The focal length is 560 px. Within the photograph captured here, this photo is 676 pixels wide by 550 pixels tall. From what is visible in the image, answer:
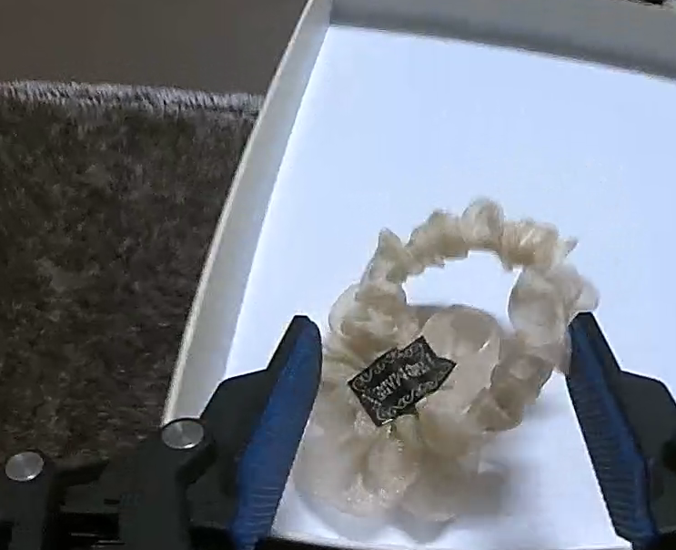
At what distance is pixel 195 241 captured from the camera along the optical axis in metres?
0.188

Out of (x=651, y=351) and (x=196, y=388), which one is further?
(x=651, y=351)

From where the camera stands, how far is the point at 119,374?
162 mm

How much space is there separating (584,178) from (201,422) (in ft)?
0.579

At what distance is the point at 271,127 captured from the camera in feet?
0.606

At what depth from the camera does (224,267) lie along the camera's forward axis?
15.2 centimetres

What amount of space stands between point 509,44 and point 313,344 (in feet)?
0.664

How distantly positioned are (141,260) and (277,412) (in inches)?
4.15

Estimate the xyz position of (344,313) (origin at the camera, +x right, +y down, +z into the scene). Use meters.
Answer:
(0.002, 0.010, 0.150)

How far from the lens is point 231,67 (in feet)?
0.801

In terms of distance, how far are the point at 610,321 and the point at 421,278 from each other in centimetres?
6.5

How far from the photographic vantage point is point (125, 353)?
0.166 metres

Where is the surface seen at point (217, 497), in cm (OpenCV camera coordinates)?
(-1.8, 3.3, 7.7)

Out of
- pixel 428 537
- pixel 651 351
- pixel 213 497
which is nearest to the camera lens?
pixel 213 497

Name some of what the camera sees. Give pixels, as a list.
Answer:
- cream ruffled bracelet [505,248]
- white tray [294,120]

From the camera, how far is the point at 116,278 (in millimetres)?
180

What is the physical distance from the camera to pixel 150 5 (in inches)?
11.14
